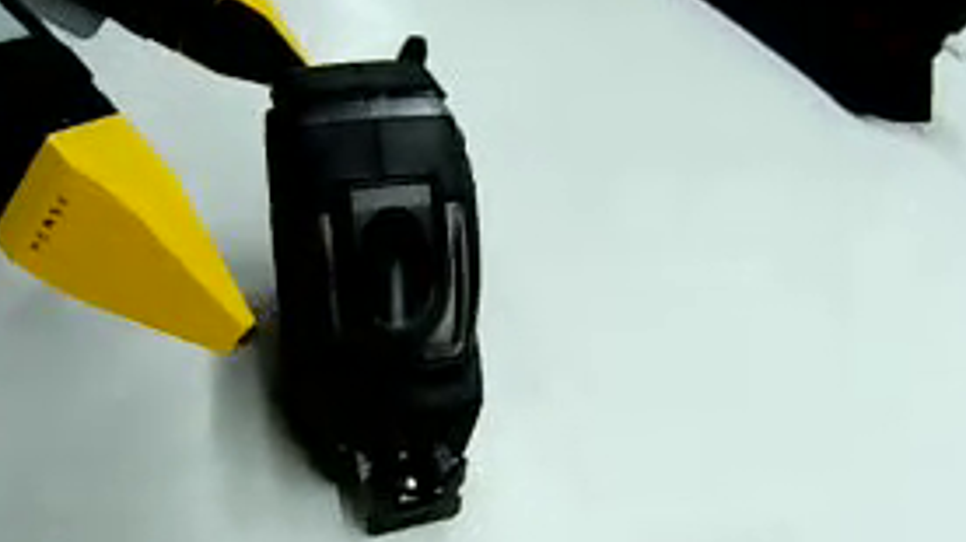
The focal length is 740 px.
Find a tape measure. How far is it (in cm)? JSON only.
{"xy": [369, 288], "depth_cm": 15.9}
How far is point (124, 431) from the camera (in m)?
0.197
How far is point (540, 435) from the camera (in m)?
0.204
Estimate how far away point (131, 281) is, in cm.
11.7
